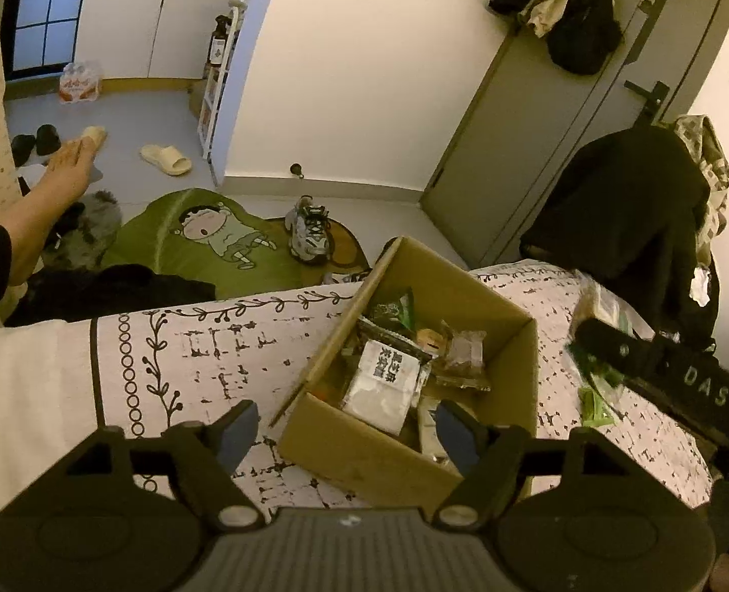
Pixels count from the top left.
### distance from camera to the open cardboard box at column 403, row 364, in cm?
28.5cm

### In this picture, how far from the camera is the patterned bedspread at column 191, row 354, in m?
0.273m

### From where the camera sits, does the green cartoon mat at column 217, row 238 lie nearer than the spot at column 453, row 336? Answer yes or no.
no

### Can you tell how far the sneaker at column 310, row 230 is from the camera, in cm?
106.0cm

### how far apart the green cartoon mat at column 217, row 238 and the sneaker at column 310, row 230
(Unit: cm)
27.3cm

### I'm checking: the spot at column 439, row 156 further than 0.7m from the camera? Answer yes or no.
yes

